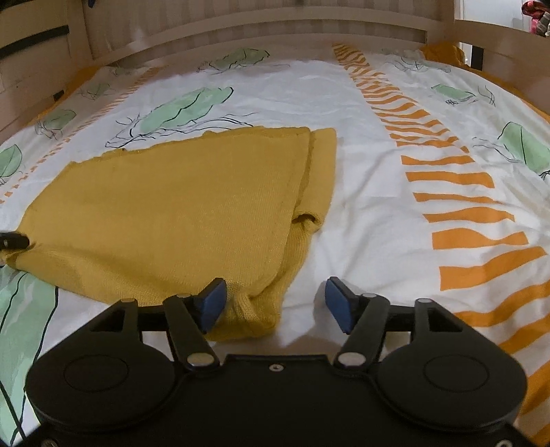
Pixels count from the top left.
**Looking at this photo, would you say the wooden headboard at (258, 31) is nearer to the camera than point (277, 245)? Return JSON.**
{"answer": false}

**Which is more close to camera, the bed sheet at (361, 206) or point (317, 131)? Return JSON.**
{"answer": "bed sheet at (361, 206)"}

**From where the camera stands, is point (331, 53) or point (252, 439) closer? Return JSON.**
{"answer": "point (252, 439)"}

